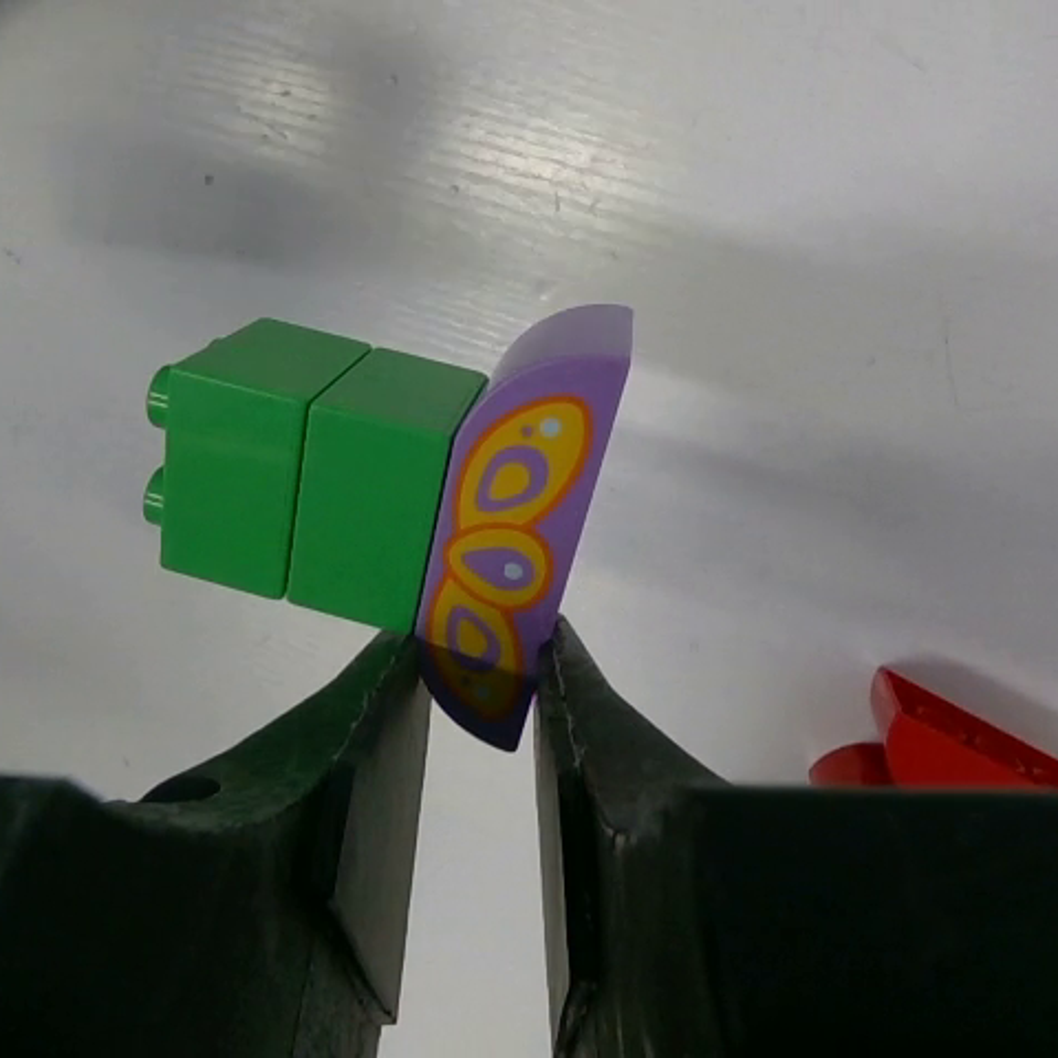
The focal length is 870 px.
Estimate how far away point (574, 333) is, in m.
0.114
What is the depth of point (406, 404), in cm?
11.8
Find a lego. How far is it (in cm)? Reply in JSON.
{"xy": [386, 424], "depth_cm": 11.2}
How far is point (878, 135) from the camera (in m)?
0.210
